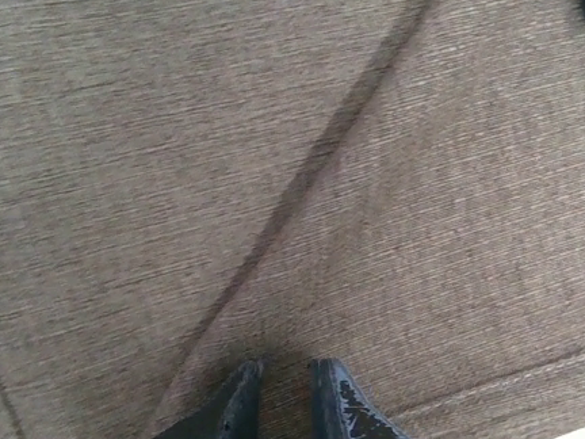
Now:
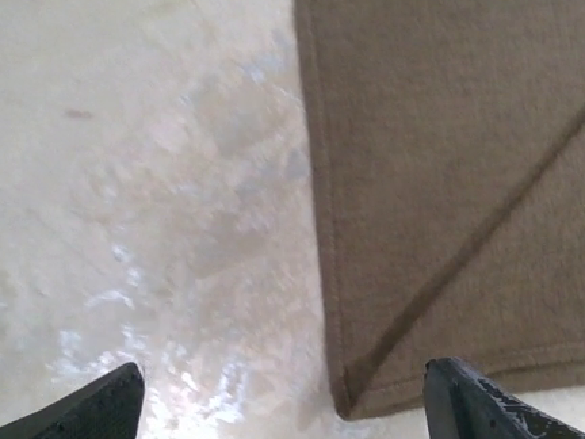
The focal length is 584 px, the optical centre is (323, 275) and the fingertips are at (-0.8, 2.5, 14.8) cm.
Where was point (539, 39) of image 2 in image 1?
out of view
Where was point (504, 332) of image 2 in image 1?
[363, 381]
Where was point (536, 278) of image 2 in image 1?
[411, 270]
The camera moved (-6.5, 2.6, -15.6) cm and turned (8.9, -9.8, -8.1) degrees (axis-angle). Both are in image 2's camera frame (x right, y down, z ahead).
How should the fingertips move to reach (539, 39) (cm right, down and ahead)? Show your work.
Match in image 1: out of view, so can't triangulate
Depth by eye ≈ 30.6 cm
Right of the camera ≈ 11.5 cm
Down from the camera ≈ -12.4 cm
Offset = (right, down, depth) − fingertips = (11.5, -12.4, 30.6) − (-0.8, 2.5, 14.8) = (12.3, -14.9, 15.8) cm
If I closed now, would that point be between the fingertips? no
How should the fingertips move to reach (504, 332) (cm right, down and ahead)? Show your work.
Match in image 1: (363, 381)
Lens distortion: small
With the camera's turn undone = (363, 381) rotated by (-8.9, 9.8, 8.1) degrees = (446, 495)
Disparity in y = 495 − 332 = 163 px
Pixels from centre = 495 − 275 = 220 px
Depth = (focal length × move down − pixels from centre × move ahead) ÷ disparity = (584 × 2.6 − 220 × (-15.6)) ÷ 163 = (1518.4 − (-3432)) ÷ 163 = 4950.4 ÷ 163 = 30.4 cm
Right of the camera = (x − centre x) × depth ÷ focal length = (504 − 323) × 30.4 ÷ 584 = 9.4 cm
Down from the camera = (y − centre y) × depth ÷ focal length = (332 − 275) × 30.4 ÷ 584 = 3.0 cm
Offset = (right, down, depth) − fingertips = (9.4, 3.0, 30.4) − (-0.8, 2.5, 14.8) = (10.2, 0.5, 15.6) cm
If I closed now, would that point be between the fingertips? no
